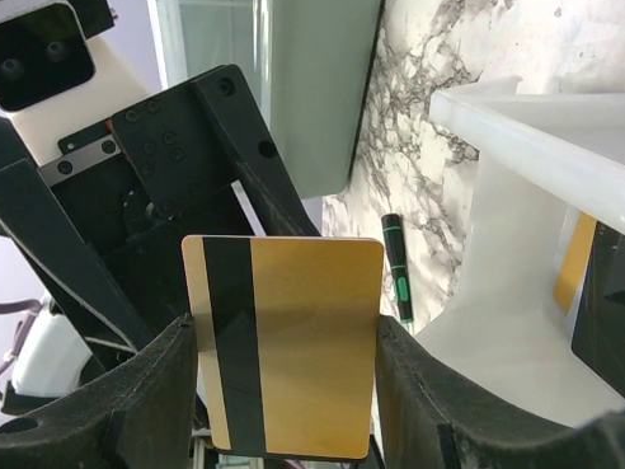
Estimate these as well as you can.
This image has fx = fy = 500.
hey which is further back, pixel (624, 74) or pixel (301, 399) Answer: pixel (624, 74)
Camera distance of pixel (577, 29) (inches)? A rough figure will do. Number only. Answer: 9
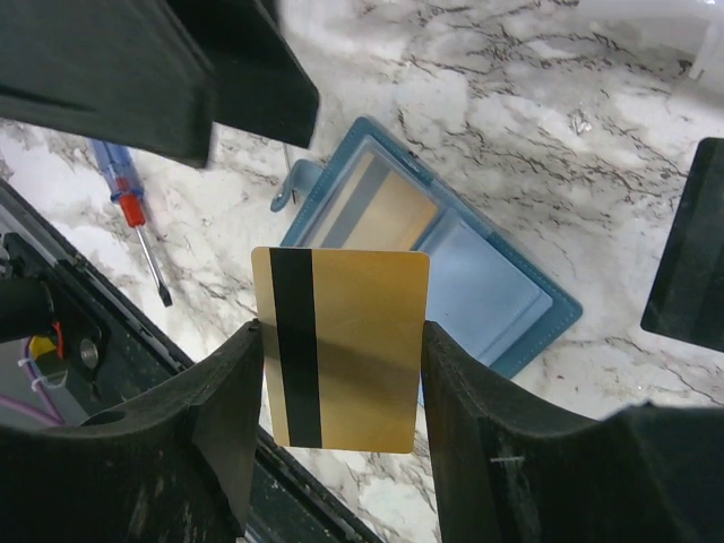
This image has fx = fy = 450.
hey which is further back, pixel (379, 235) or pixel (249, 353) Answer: pixel (379, 235)
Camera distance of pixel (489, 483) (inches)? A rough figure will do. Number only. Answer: 3
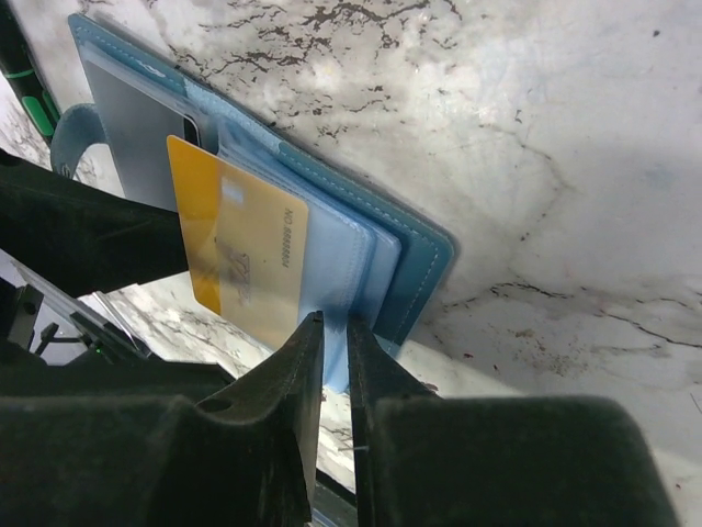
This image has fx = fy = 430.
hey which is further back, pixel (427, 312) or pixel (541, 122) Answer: pixel (427, 312)
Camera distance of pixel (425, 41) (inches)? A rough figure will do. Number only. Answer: 3
